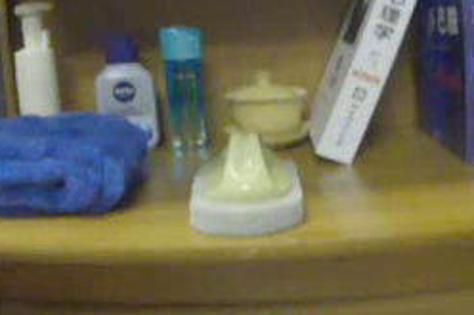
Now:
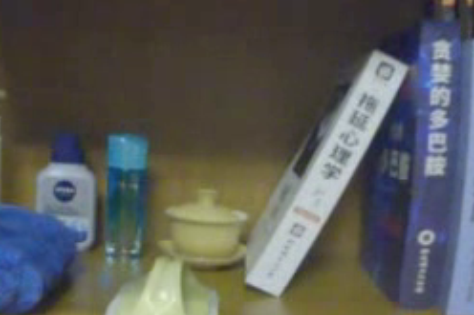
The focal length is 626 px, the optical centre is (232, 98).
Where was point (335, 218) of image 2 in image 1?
[392, 81]
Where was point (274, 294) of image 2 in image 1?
[345, 162]
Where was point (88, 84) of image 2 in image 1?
out of view
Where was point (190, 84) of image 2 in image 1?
out of view
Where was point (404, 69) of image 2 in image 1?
out of view
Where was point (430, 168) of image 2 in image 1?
out of view
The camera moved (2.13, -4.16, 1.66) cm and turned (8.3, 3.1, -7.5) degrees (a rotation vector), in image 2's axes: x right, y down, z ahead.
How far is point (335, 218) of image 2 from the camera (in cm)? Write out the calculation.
Same point in image 1: (392, 81)
Lens distortion: too large to triangulate
Estimated depth ~ 66.6 cm
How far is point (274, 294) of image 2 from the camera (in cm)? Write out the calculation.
Same point in image 1: (345, 162)
Lens distortion: too large to triangulate
Estimated depth ~ 50.7 cm
